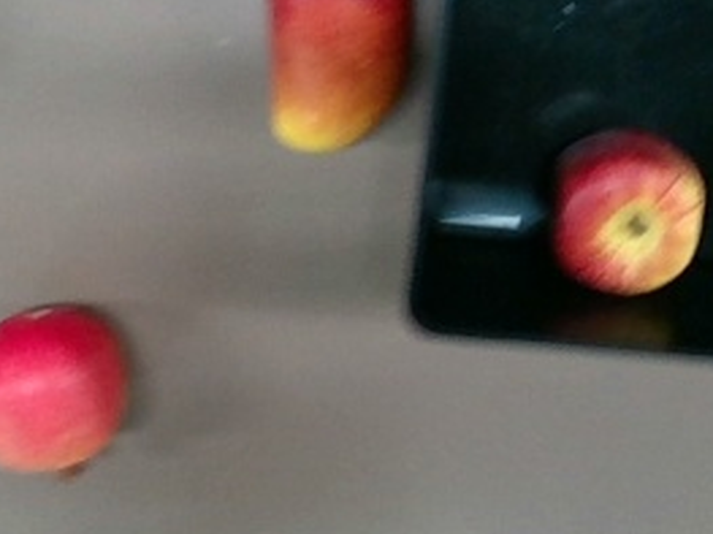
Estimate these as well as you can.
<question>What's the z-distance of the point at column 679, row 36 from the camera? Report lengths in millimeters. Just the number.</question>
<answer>482</answer>
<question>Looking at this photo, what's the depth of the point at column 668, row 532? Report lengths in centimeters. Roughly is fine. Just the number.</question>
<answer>59</answer>
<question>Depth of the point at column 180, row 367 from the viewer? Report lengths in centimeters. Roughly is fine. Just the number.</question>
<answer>56</answer>
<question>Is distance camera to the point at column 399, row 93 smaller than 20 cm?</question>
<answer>no</answer>
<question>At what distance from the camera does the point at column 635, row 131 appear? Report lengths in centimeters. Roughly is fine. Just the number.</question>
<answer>50</answer>
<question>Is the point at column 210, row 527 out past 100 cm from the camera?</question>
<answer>no</answer>
